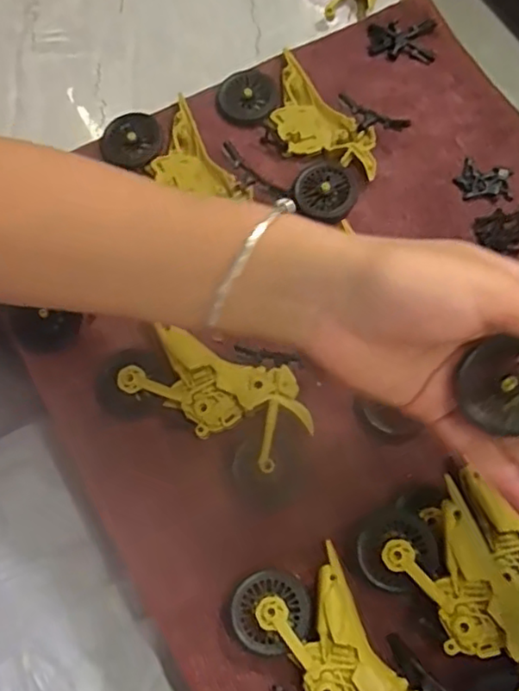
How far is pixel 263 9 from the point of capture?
43.7cm

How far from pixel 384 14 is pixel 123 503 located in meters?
0.355

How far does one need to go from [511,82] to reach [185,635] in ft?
1.272

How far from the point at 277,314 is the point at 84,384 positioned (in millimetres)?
147

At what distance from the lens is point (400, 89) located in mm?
406

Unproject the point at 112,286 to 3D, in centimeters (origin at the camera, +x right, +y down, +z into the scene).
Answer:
(-5.9, -2.4, 25.7)

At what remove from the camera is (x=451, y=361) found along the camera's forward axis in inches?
9.59

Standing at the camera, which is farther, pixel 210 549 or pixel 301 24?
pixel 301 24

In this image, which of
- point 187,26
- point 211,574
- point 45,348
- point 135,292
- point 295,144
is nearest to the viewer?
point 135,292

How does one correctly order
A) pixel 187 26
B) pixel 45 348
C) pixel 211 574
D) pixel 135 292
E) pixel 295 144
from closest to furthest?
pixel 135 292, pixel 211 574, pixel 45 348, pixel 295 144, pixel 187 26

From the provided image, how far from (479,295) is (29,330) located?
239mm

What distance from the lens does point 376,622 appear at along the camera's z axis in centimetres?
30.1

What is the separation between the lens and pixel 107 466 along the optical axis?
1.066 ft

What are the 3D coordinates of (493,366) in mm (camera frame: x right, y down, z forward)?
(88, 8, 234)

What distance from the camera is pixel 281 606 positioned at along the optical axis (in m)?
0.286

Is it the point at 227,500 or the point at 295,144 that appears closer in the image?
the point at 227,500

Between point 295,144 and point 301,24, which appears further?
point 301,24

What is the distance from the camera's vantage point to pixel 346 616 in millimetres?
287

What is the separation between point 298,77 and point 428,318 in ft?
0.814

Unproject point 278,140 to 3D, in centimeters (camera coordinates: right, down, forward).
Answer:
(1.1, -12.6, 38.6)

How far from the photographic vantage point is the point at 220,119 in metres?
0.397

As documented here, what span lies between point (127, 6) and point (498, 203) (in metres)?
0.284

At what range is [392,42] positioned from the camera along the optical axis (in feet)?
1.361
